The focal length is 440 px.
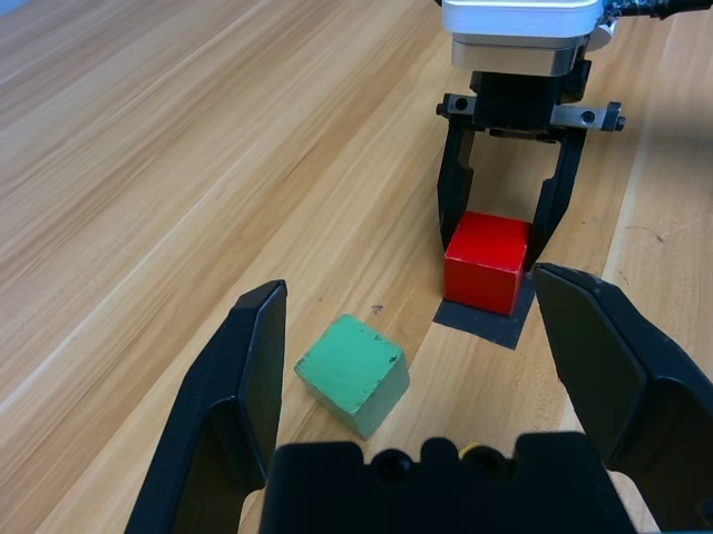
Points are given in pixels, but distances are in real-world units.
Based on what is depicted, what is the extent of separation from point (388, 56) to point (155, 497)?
1.577 feet

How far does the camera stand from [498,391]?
0.770 feet

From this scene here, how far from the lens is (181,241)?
0.347 m

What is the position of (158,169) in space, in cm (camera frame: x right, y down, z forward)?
(-18.2, -9.2, 40.8)

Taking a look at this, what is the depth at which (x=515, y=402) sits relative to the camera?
229 mm

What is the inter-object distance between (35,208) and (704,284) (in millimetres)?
518

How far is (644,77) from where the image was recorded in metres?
0.368

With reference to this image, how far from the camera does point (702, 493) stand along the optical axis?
6.7 centimetres

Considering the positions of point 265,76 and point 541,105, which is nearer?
point 541,105

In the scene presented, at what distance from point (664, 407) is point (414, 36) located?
1.615 feet

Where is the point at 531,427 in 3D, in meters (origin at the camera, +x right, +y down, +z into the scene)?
(0.089, 0.080, 0.220)

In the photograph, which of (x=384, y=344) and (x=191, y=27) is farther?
(x=191, y=27)

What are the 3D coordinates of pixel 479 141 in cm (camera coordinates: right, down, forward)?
(10.2, -10.4, 36.0)

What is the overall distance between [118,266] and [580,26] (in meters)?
0.334

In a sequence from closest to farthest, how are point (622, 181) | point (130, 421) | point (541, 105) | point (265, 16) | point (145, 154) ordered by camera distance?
point (541, 105), point (130, 421), point (622, 181), point (145, 154), point (265, 16)

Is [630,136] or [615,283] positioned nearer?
[615,283]

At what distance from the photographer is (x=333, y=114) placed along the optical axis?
1.378 feet

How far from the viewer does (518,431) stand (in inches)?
8.66

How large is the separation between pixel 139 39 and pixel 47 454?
1.813 feet

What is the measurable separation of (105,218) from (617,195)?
1.325ft

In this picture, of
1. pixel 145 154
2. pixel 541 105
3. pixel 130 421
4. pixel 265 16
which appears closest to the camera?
pixel 541 105

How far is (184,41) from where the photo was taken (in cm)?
56.2

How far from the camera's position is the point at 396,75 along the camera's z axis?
0.440 m
